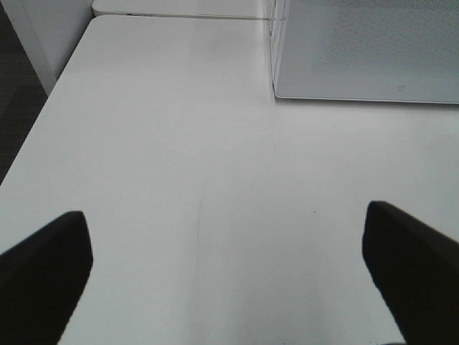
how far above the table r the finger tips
approx. 24.0 cm

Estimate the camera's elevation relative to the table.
approx. 35.2 cm

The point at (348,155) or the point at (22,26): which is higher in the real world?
the point at (22,26)

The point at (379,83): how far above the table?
approx. 4.3 cm

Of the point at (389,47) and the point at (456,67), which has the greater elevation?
the point at (389,47)

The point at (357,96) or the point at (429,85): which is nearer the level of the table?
the point at (357,96)

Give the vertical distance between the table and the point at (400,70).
approx. 6.5 cm

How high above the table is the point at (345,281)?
approx. 0.0 cm

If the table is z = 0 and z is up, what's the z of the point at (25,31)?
approx. 8.1 cm

